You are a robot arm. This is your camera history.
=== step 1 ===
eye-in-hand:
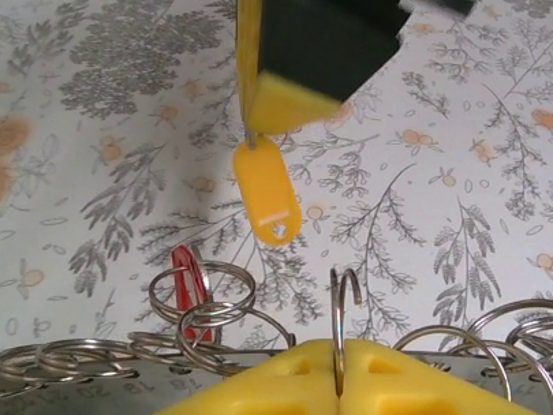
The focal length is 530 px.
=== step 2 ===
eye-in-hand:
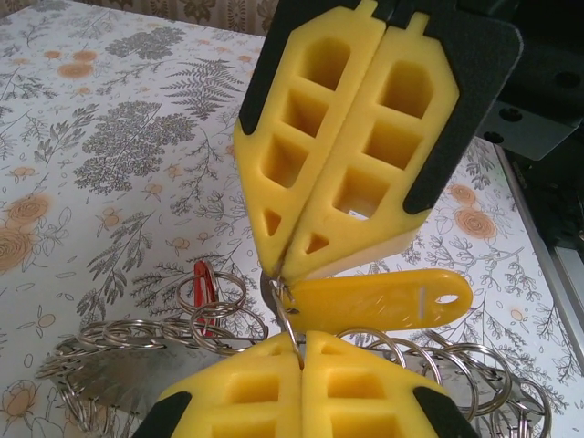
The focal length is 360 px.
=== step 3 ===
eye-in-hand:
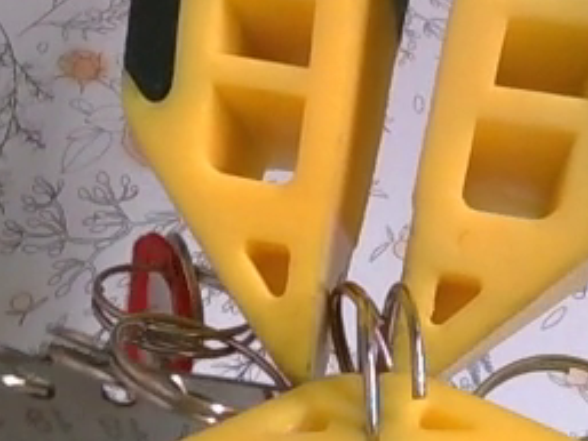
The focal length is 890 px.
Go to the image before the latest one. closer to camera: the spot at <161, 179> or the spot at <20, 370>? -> the spot at <20, 370>
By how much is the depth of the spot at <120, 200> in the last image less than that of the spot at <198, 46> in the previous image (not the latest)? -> 7.6 inches
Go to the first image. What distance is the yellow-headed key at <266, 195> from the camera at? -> 8.9 inches
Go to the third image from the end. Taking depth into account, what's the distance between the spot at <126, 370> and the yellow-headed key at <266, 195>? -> 4.6 inches
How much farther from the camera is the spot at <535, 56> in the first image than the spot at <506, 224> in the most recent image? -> 12.7 inches
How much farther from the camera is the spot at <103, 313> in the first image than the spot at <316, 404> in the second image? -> 8.1 inches
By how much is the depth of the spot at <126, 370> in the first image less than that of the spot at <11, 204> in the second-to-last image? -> 6.7 inches
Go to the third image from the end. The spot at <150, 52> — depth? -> 15.7 inches
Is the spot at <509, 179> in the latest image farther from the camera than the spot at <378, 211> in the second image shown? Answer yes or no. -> yes
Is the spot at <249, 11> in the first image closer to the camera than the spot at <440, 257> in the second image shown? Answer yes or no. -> yes
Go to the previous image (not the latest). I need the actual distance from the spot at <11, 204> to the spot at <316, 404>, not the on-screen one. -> 13.0 inches
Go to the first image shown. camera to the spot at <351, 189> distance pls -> 12.6 inches
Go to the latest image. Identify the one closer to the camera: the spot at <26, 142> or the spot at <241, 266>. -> the spot at <241, 266>
